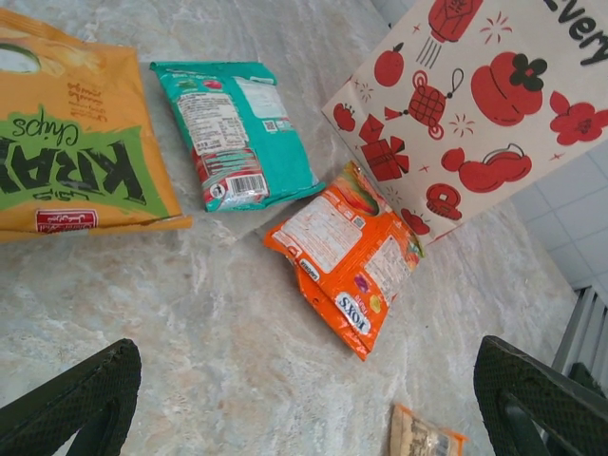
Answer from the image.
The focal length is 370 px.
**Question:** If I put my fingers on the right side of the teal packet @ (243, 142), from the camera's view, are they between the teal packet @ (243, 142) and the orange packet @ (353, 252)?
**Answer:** Yes.

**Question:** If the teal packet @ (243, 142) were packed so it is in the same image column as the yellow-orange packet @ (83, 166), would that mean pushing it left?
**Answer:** Yes.

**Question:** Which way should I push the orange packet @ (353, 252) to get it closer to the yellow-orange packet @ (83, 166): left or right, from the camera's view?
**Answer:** Left.

